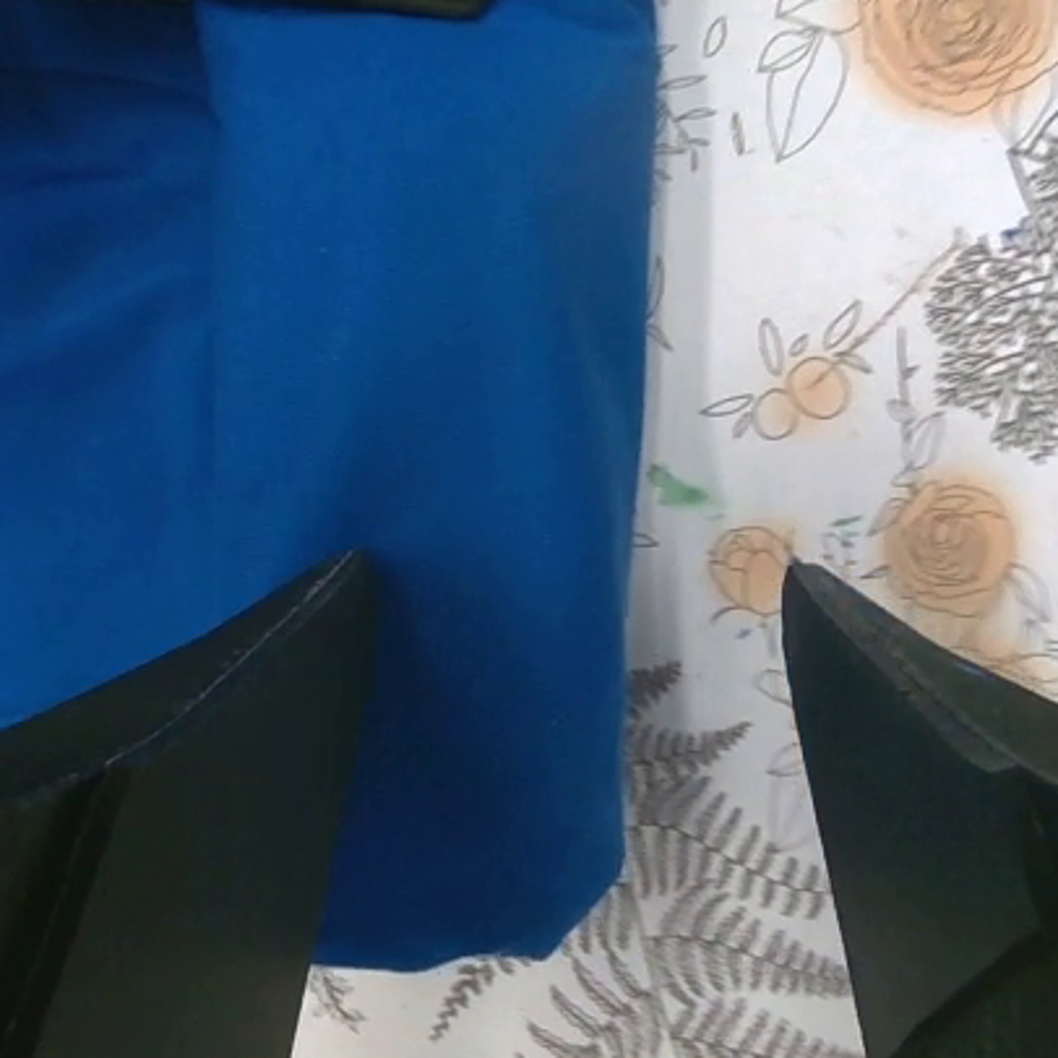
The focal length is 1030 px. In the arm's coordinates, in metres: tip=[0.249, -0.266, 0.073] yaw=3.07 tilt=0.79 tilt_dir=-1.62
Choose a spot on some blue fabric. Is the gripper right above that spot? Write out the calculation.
Blue fabric: at (173, 306)
Where the gripper would land: (577, 564)
Gap right in the picture ~ -0.076 m
Gap up in the picture ~ 0.043 m
Picture right, in the arm's axes = (cos(yaw), sin(yaw)) = (cos(3.07), sin(3.07)) = (-0.997, 0.072)
Picture up, in the arm's axes = (-sin(yaw), cos(yaw)) = (-0.072, -0.997)
Move = gap right * picture right + gap up * picture up = -0.076 * (-0.997, 0.072) + 0.043 * (-0.072, -0.997) = (0.073, -0.048) m
Goal = tip + move = (0.249, -0.266) + (0.073, -0.048) = (0.322, -0.314) m
Length of the move = sqrt(0.073**2 + (-0.048)**2) = 0.087 m
Lined up (within 0.02 m)? 0.087 >= 0.02, so no
